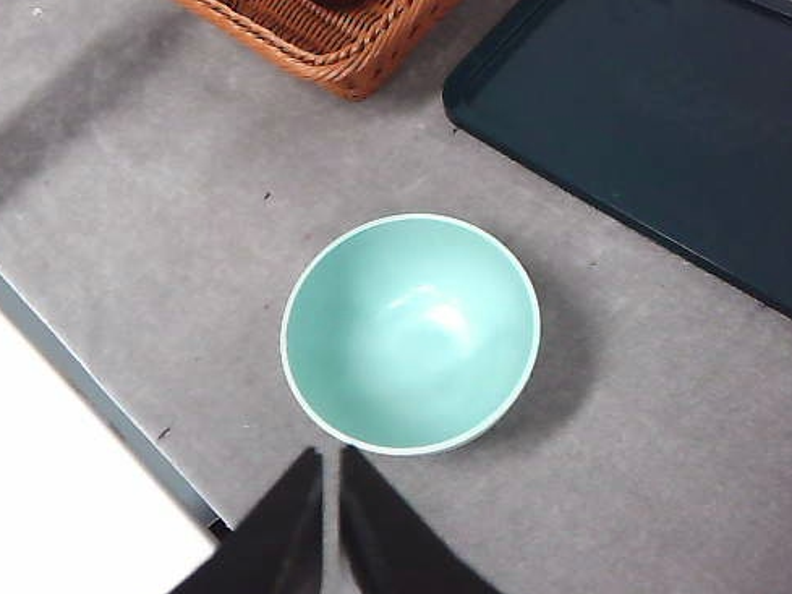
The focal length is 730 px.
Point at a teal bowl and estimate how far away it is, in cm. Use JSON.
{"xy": [413, 318], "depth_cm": 39.0}
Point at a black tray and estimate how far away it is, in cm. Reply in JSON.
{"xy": [655, 83], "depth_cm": 41.5}
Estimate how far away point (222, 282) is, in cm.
44.2
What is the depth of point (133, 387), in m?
0.427
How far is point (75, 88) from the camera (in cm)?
55.1
